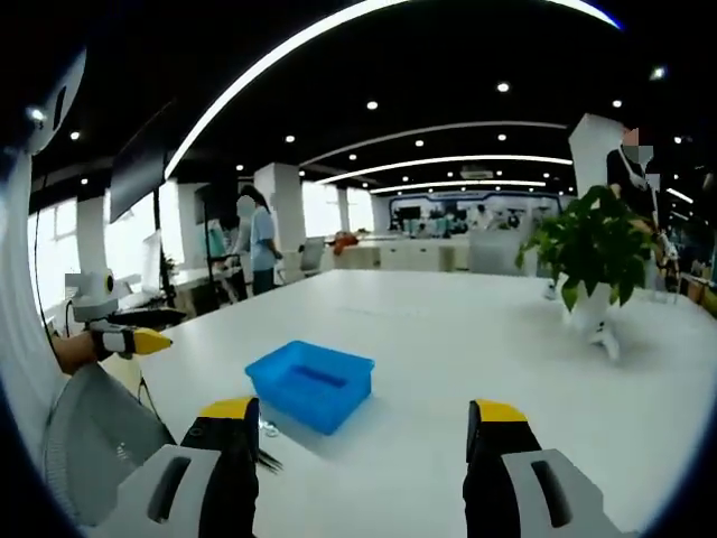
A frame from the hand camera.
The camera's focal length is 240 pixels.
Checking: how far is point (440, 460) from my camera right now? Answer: approx. 0.20 m
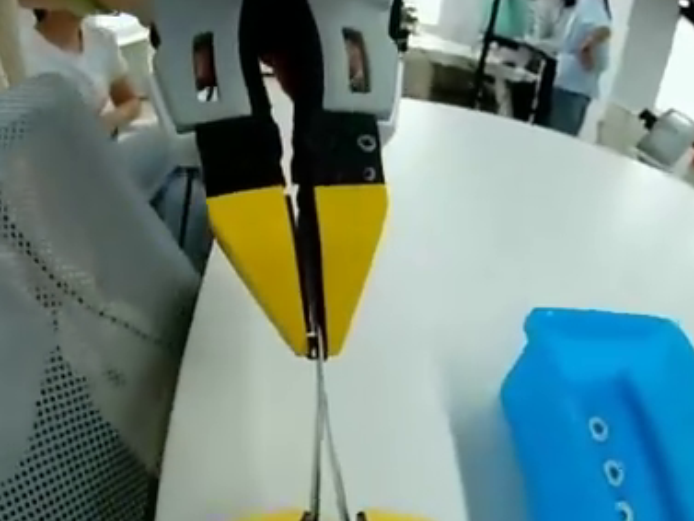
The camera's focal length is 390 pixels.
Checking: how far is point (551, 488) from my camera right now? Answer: approx. 0.12 m
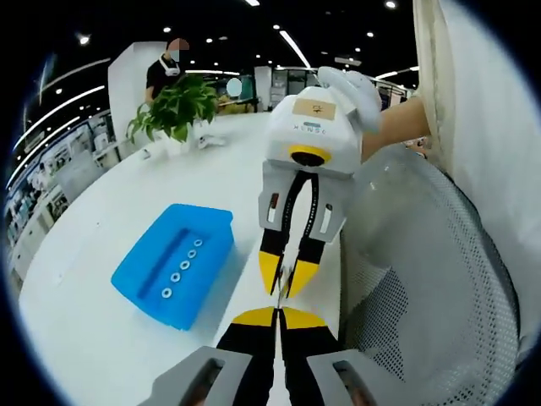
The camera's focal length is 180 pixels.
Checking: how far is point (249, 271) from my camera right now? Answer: approx. 0.23 m
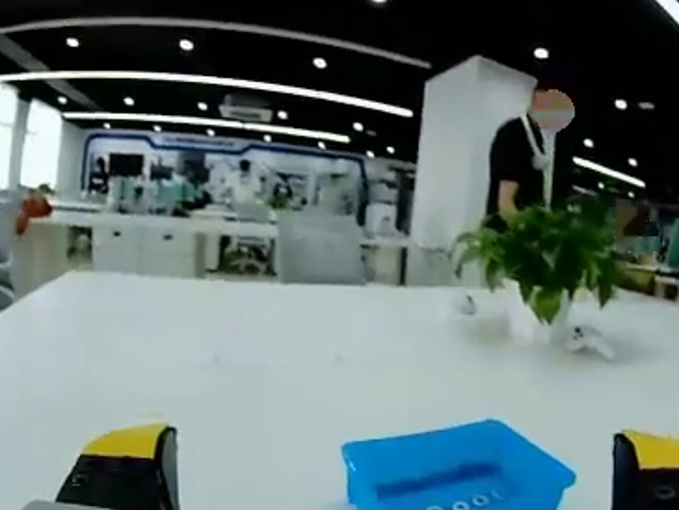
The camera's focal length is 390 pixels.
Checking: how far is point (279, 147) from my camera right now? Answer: approx. 4.97 m
